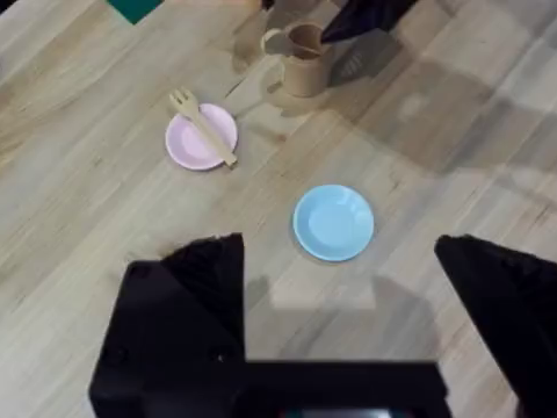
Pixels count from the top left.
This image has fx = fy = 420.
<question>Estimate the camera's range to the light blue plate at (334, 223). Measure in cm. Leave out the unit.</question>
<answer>43.4</answer>
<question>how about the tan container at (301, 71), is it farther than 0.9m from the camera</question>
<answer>no</answer>
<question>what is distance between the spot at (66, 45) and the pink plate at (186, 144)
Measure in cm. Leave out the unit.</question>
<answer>21.4</answer>
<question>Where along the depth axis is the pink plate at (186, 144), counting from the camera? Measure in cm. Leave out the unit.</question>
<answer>46.3</answer>
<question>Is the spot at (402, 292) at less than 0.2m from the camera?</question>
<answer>no</answer>
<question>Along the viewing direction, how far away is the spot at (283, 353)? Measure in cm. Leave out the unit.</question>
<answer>40.0</answer>
